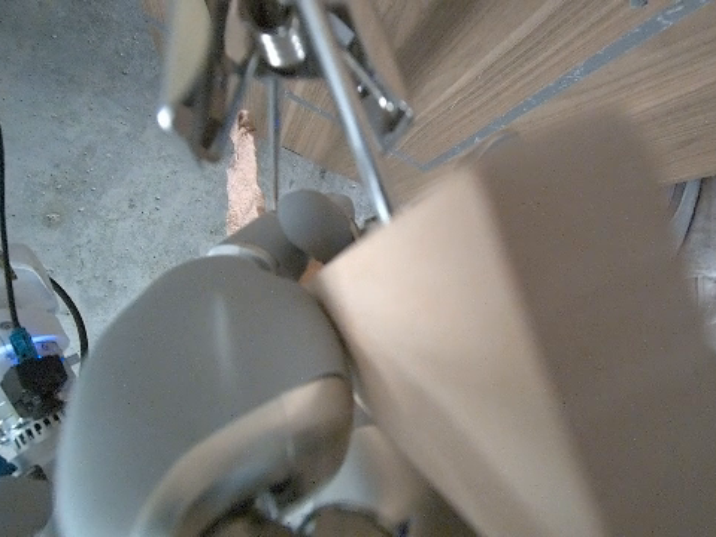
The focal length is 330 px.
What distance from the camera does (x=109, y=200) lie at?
0.71 m

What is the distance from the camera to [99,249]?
70.4 centimetres

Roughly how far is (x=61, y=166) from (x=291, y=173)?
0.41 meters

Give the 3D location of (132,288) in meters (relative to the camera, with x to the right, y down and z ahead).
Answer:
(-0.442, 0.038, 0.718)

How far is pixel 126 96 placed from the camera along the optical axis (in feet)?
2.43

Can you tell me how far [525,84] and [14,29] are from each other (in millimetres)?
886

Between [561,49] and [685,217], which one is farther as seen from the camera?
[685,217]

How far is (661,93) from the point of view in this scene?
0.32 meters

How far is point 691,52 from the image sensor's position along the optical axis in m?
0.28

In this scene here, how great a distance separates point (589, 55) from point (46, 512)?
22.56 inches

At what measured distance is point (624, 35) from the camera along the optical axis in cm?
28.6

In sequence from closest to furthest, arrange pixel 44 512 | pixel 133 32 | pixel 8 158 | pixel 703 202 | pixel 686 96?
pixel 44 512 → pixel 686 96 → pixel 703 202 → pixel 8 158 → pixel 133 32

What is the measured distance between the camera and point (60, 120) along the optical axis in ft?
2.29

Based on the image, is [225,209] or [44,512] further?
[225,209]

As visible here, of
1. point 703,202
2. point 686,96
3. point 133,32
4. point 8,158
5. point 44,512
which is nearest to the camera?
point 44,512

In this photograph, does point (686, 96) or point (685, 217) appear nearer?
point (686, 96)

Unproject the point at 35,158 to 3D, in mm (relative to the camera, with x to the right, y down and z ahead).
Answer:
(-577, -181, 681)

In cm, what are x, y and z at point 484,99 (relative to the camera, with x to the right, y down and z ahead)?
(16.9, -20.6, 42.9)

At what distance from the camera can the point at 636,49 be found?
294mm

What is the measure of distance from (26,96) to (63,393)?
0.65 m

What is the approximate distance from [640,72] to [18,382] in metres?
0.60

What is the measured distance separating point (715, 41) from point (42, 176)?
97.7cm

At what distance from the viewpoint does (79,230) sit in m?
0.69
